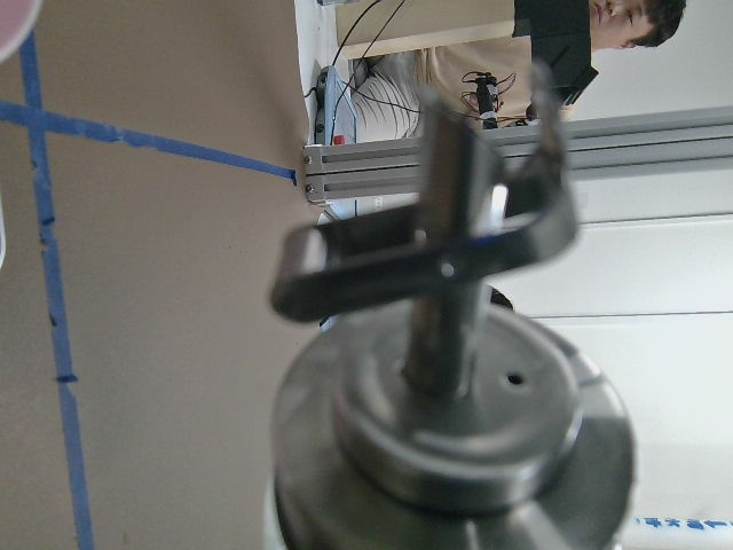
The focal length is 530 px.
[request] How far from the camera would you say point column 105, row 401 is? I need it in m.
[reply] 0.291 m
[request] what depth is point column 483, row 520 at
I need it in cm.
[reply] 12.2 cm
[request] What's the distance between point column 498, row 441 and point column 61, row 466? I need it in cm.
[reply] 23.0 cm
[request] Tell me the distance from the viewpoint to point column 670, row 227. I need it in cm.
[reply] 234.4 cm
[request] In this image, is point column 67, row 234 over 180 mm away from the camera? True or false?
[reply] true
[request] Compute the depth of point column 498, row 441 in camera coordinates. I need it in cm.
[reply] 12.9 cm
